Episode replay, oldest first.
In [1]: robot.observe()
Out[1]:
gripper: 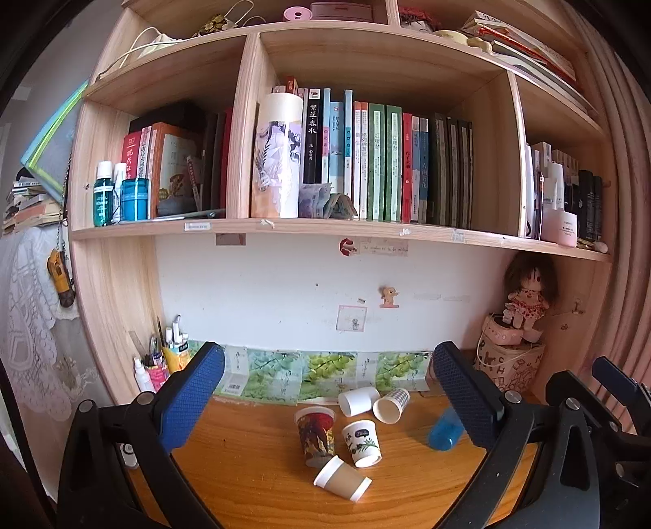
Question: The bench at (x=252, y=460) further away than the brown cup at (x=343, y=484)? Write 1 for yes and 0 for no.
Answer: 1

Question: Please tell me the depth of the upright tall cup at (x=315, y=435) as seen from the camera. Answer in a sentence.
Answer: In this image, the depth of the upright tall cup at (x=315, y=435) is roughly 15.8 inches.

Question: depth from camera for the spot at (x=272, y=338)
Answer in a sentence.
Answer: From the look of it, the spot at (x=272, y=338) is 25.2 inches from the camera.

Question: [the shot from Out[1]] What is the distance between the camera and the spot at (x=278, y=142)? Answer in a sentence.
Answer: Relative to the camera, the spot at (x=278, y=142) sits at a depth of 10.9 inches.

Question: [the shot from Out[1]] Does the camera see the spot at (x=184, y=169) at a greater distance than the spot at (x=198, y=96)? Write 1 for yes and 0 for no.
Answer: 1

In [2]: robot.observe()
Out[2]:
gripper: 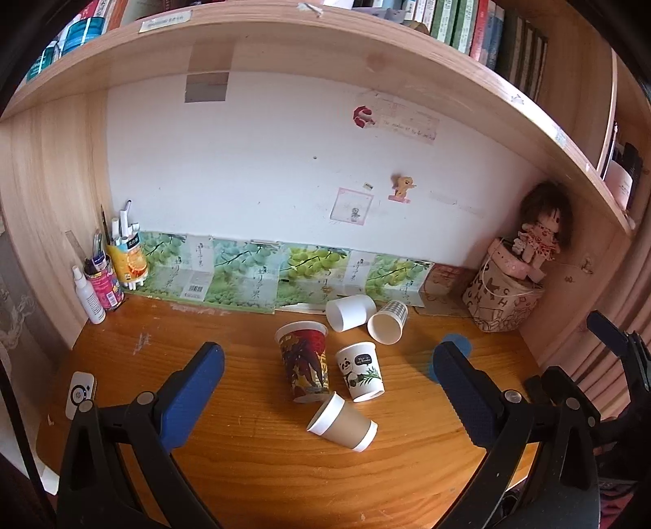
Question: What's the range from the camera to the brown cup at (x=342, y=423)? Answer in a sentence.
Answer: From where the picture was taken, the brown cup at (x=342, y=423) is about 11.3 inches away.

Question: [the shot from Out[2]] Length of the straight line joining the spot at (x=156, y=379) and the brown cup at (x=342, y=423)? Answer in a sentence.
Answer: The real-world distance between the spot at (x=156, y=379) and the brown cup at (x=342, y=423) is approximately 12.1 inches.

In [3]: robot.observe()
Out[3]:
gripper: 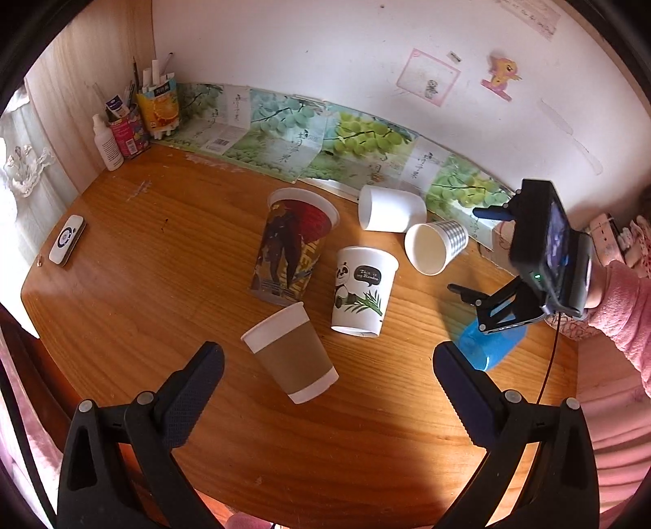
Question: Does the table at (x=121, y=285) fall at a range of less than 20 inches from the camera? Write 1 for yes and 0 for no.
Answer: 1

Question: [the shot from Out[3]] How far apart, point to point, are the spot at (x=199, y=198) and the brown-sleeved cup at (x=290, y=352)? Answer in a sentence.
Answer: The spot at (x=199, y=198) and the brown-sleeved cup at (x=290, y=352) sit about 10.9 inches from each other.

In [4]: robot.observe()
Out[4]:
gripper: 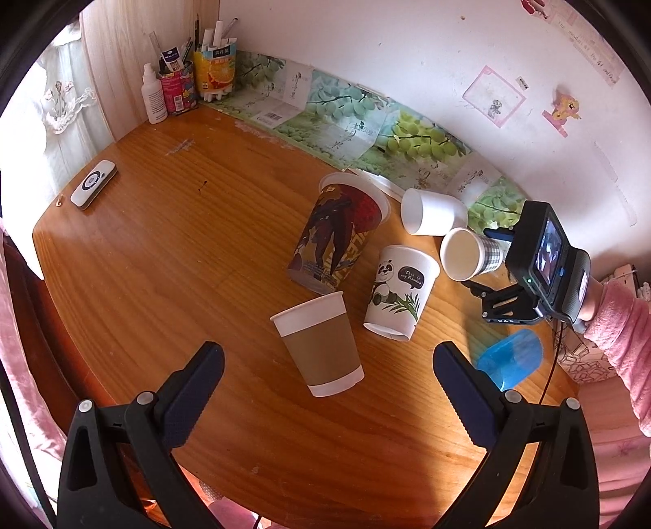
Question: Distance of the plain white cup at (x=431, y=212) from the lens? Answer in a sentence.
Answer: The range from the camera to the plain white cup at (x=431, y=212) is 11.6 inches.

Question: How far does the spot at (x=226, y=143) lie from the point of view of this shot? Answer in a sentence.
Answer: The spot at (x=226, y=143) appears at a camera distance of 13.7 inches.

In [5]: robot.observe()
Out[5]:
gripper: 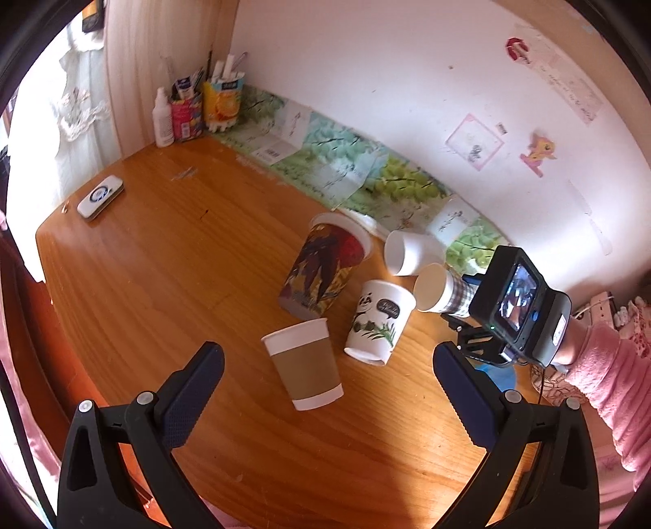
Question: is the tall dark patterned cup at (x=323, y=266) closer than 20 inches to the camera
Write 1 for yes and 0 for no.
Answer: 1

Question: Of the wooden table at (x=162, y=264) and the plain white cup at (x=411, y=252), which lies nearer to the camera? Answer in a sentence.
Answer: Comparing the wooden table at (x=162, y=264) and the plain white cup at (x=411, y=252), the smaller distance from the camera belongs to the wooden table.

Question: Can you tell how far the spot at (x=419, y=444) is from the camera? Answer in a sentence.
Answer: From the lens, the spot at (x=419, y=444) is about 10.0 inches away.

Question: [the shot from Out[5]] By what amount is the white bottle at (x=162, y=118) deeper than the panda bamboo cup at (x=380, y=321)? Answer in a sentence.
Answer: From the viewpoint, the white bottle at (x=162, y=118) is farther than the panda bamboo cup at (x=380, y=321) by approximately 3.1 inches.

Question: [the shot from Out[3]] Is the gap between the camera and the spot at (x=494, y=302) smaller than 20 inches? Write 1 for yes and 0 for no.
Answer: 1

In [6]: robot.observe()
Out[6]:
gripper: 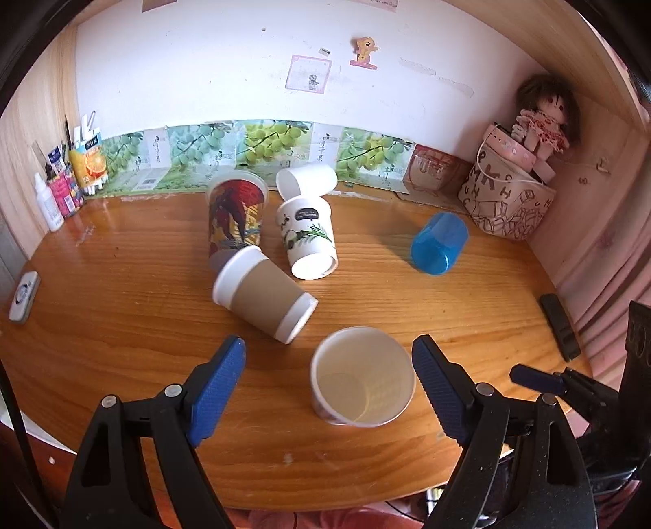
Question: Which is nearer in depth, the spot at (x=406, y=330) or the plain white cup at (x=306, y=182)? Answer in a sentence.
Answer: In the depth comparison of the spot at (x=406, y=330) and the plain white cup at (x=306, y=182), the closer one is the spot at (x=406, y=330).

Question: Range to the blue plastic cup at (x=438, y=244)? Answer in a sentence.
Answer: The camera sees the blue plastic cup at (x=438, y=244) at a depth of 12.2 inches.

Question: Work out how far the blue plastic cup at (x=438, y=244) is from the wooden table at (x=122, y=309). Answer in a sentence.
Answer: Taking depth into account, the blue plastic cup at (x=438, y=244) and the wooden table at (x=122, y=309) are 16.3 inches apart.

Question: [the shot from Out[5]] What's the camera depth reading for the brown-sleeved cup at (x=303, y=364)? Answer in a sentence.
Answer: The z-distance from the camera to the brown-sleeved cup at (x=303, y=364) is 8.7 inches.

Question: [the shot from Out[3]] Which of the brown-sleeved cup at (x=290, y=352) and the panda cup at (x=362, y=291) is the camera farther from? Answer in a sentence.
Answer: From the camera's viewpoint, the farther of the brown-sleeved cup at (x=290, y=352) and the panda cup at (x=362, y=291) is the panda cup.

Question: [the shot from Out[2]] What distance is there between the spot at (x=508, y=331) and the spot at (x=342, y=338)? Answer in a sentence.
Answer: A string stretched from the spot at (x=508, y=331) to the spot at (x=342, y=338) would measure 20.4 inches.

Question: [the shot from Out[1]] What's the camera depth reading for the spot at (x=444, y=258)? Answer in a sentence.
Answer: The distance from the camera to the spot at (x=444, y=258) is 23.0 inches.

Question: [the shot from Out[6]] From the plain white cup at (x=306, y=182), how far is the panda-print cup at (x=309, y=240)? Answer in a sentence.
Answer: The Euclidean distance from the plain white cup at (x=306, y=182) to the panda-print cup at (x=309, y=240) measures 5.6 inches.

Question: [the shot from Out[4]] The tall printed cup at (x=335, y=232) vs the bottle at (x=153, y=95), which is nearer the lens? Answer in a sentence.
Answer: Of the two, the tall printed cup at (x=335, y=232) and the bottle at (x=153, y=95), the one nearest the camera is the tall printed cup.

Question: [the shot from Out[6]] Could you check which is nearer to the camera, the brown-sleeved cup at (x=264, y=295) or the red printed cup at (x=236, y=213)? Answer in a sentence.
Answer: Out of the brown-sleeved cup at (x=264, y=295) and the red printed cup at (x=236, y=213), closest to the camera is the brown-sleeved cup.

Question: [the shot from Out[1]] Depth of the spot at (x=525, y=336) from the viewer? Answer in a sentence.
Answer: The z-distance from the camera to the spot at (x=525, y=336) is 20.3 inches.

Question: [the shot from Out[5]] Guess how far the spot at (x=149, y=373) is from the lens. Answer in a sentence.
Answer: The spot at (x=149, y=373) appears at a camera distance of 8.5 inches.

